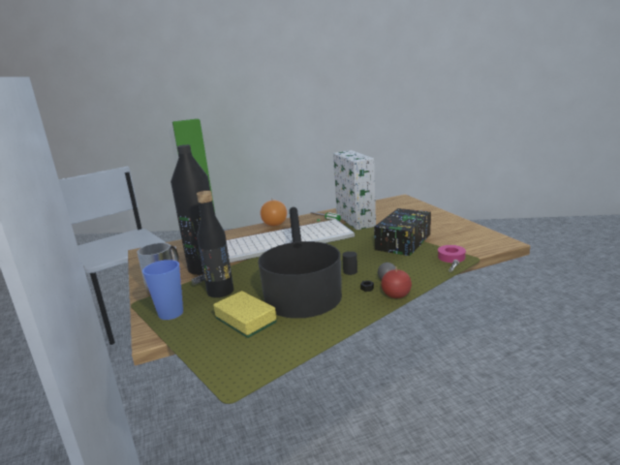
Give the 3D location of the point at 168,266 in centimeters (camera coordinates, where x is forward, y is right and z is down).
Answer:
(93.3, -29.5, 7.2)

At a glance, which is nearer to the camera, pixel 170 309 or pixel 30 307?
pixel 30 307

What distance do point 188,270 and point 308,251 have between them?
331 millimetres

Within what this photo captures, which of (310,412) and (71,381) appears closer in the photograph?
(71,381)

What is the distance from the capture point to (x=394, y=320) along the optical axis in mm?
2431

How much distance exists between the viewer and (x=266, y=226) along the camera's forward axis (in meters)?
1.404

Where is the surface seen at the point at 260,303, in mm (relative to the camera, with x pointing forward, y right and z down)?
(878, -98, 139)

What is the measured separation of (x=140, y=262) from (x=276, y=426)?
3.566 feet

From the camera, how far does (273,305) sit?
2.931ft

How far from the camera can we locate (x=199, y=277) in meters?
1.029

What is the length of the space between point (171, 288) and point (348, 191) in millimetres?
615

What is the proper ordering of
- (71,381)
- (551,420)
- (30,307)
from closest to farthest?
(30,307) < (71,381) < (551,420)

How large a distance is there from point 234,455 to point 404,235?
112.3 centimetres

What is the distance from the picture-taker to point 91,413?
98.7 cm

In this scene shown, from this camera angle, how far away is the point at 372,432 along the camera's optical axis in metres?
1.718

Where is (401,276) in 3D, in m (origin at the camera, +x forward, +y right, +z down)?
(0.897, 0.183, 0.088)

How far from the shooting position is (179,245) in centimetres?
130.6

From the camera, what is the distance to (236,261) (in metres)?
1.161

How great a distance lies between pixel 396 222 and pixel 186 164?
535 mm

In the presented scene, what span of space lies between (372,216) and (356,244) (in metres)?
0.142

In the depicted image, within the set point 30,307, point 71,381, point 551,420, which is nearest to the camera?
point 30,307

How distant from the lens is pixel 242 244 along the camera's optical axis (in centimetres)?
122.2
